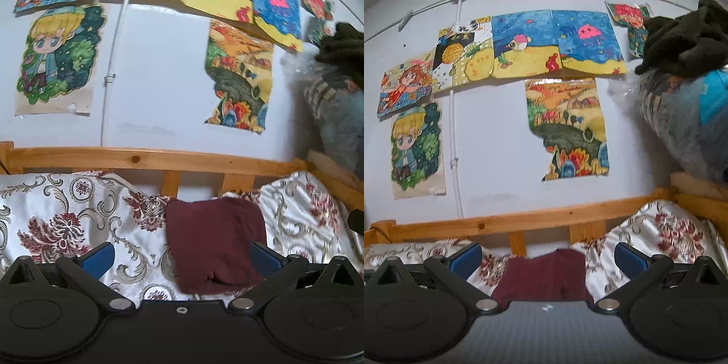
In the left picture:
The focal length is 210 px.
Check whether the maroon garment at (213, 243) lies at a greater depth than the surface at (46, 136). Reply YES or NO. Answer: NO
How far from the camera would you say the floral bedspread at (48, 218) is? Answer in centimetres. Leave out the unit. Answer: 34.7
How distant is the wooden bed rail at (135, 159) from the floral bedspread at (48, 218)? Answer in centimetres. Leave out the unit. Answer: 28.1
Order the surface at (184, 258) and the wooden bed rail at (135, 159) by distance to the camera: which is closest? Answer: surface at (184, 258)
How far away does the surface at (105, 118) sit from the point where this was shot? Answer in centimetres. Leave out the unit. Answer: 56.2
What distance is the surface at (88, 117) from the camera at? Answer in centimetres. Leave out the unit. Answer: 54.5
